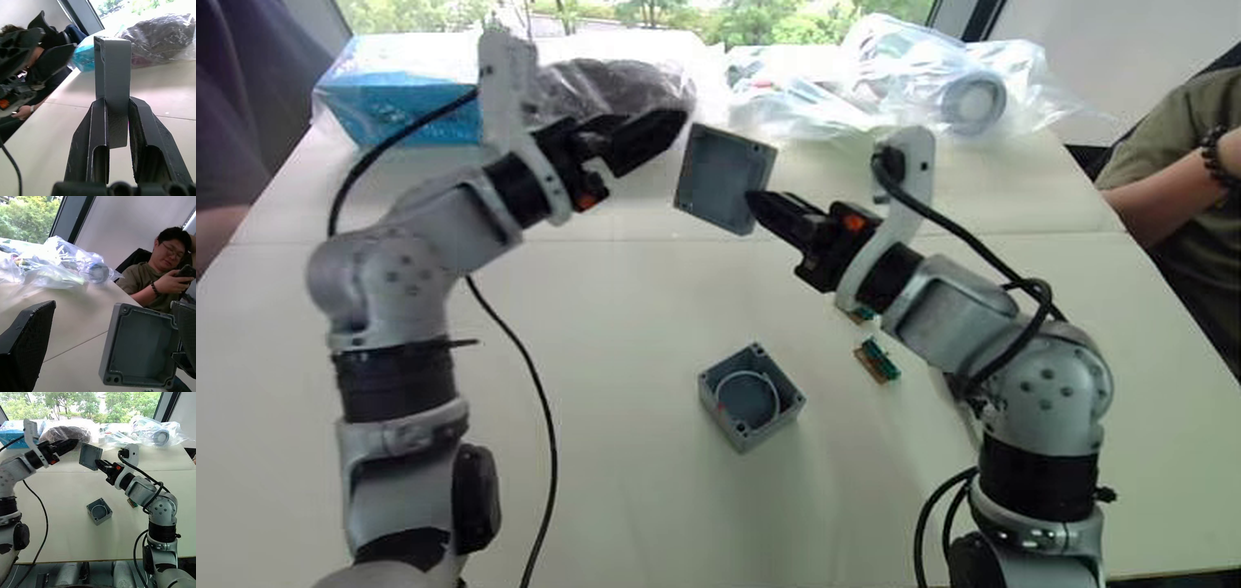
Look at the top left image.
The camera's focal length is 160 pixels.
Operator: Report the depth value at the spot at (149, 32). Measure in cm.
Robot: About 37.1 centimeters from the camera.
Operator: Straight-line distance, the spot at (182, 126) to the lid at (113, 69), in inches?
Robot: I'd say 8.3 inches.
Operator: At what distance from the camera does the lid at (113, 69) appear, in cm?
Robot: 8.9 centimeters, roughly.
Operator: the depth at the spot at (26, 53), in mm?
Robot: That's 118 millimeters.
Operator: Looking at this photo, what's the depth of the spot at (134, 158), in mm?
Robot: The camera is 71 millimeters from the spot at (134, 158).
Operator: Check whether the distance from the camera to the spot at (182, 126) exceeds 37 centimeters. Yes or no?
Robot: No.
